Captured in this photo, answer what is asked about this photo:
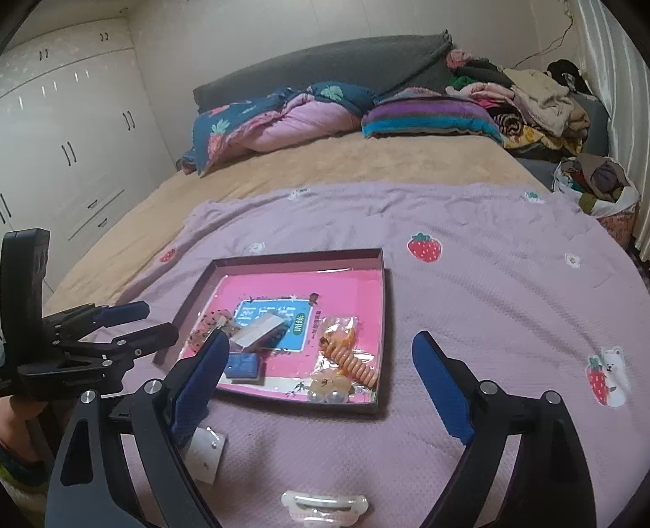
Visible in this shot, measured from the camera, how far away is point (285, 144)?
1.169 meters

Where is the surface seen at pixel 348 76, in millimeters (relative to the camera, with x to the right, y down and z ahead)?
(174, -1360, 1507)

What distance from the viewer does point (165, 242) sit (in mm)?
674

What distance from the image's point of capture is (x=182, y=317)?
36.1 centimetres

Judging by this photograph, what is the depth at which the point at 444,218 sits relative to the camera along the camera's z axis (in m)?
0.448

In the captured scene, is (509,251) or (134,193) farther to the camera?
(134,193)

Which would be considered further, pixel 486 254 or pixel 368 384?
pixel 486 254

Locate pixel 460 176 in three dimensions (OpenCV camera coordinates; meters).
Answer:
(0.361, -0.233, 0.591)

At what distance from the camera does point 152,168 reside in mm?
2163

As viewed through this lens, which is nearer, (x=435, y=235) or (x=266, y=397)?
(x=266, y=397)

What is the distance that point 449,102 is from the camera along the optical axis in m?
0.862

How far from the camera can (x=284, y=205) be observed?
0.606 m

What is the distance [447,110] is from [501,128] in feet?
1.591

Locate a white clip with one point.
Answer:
[323,508]

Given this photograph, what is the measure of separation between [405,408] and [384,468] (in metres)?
0.067

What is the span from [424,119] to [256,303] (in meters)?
0.982

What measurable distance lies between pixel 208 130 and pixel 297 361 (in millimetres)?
1308

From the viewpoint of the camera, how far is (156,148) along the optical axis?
2173 millimetres
